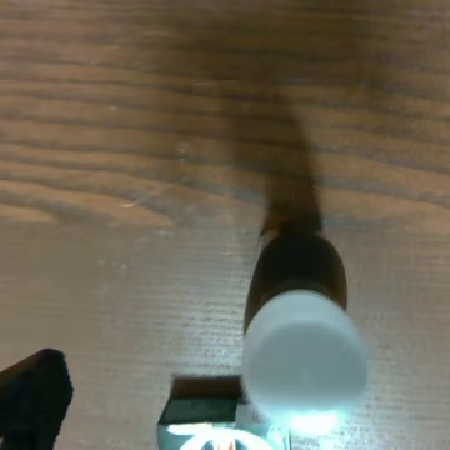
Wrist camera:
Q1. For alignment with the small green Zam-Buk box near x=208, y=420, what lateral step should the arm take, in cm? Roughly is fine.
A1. 2 cm left

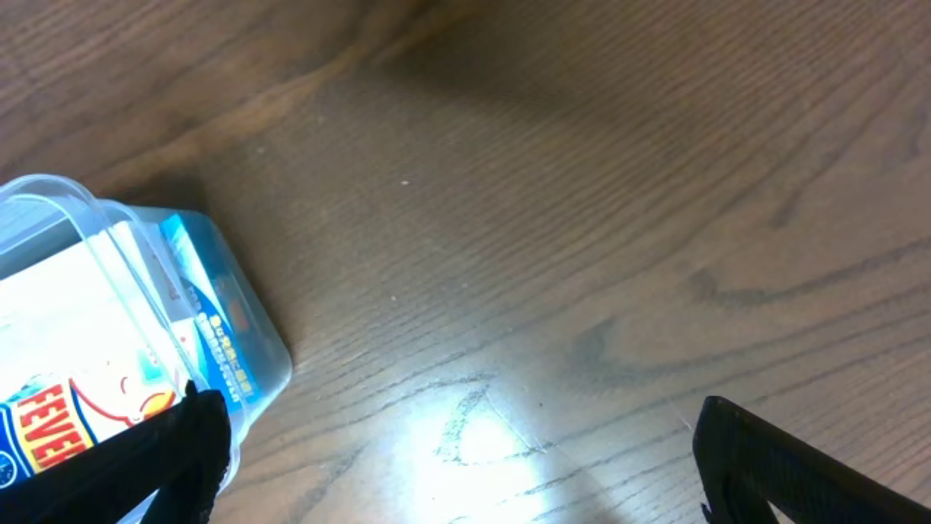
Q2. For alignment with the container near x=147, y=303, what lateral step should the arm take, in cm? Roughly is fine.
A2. 13 cm left

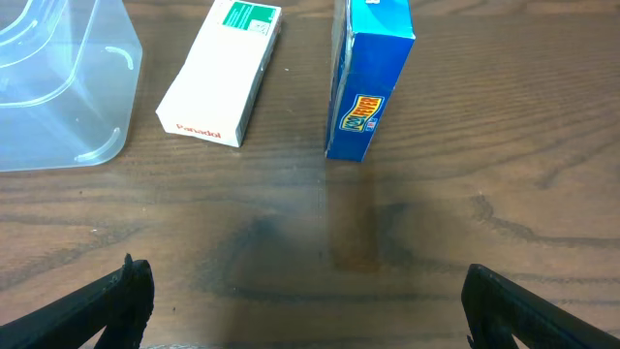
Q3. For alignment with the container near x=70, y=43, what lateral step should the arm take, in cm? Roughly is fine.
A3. 11 cm left

